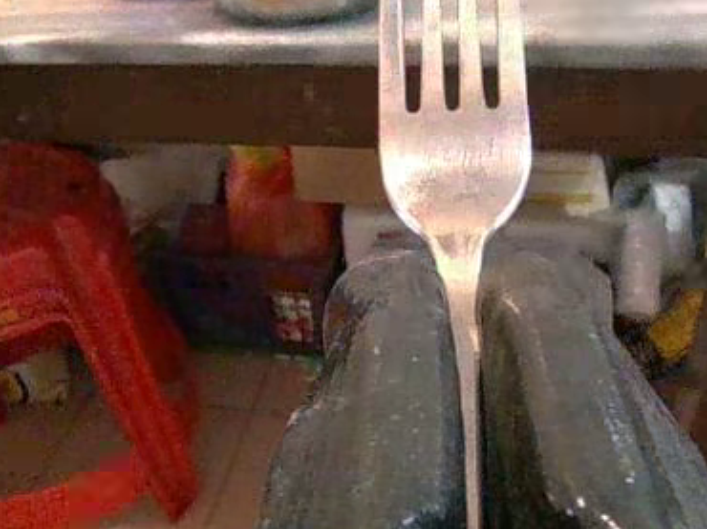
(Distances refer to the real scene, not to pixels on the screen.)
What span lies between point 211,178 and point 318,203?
0.29m

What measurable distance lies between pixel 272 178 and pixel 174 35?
25.65 inches

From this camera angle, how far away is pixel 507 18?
5.09 inches

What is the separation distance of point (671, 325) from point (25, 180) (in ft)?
2.72

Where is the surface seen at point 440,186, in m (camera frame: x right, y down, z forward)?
(0.013, -0.011, 0.112)

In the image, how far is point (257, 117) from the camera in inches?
21.97

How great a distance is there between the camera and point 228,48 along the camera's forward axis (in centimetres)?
51.1

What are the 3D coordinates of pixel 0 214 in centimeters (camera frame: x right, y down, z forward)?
(-38.6, -5.5, 85.6)

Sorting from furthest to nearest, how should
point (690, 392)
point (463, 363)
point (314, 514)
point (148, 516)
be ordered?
point (148, 516)
point (690, 392)
point (463, 363)
point (314, 514)

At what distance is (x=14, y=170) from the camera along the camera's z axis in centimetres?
93.2

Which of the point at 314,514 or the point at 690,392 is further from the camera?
the point at 690,392

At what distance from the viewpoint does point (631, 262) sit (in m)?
1.02

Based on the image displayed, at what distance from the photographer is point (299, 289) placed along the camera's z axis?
1246 millimetres

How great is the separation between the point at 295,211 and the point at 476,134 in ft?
3.53

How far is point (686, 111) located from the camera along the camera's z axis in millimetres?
498

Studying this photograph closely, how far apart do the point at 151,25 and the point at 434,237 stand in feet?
1.62

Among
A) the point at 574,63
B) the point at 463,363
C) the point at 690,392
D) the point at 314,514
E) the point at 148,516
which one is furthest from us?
the point at 148,516

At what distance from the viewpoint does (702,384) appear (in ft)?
2.14

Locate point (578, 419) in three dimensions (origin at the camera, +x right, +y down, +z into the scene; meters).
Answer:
(0.018, 0.013, 0.063)

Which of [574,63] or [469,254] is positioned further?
[574,63]

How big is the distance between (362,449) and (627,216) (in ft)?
3.42

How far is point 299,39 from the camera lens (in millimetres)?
505

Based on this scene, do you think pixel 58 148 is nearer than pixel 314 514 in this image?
No
